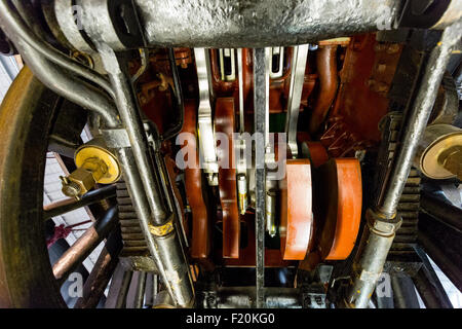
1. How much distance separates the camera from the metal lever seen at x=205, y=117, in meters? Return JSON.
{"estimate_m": 1.31}
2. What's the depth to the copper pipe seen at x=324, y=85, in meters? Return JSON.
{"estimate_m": 1.47}
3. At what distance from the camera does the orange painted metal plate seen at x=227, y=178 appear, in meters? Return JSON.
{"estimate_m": 1.44}
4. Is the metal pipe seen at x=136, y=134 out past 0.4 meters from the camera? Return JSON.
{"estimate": true}
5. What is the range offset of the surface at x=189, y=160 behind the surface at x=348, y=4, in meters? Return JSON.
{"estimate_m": 0.75}
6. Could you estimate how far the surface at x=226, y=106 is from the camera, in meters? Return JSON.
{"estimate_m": 1.35}
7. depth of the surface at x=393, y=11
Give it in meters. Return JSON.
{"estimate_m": 0.65}
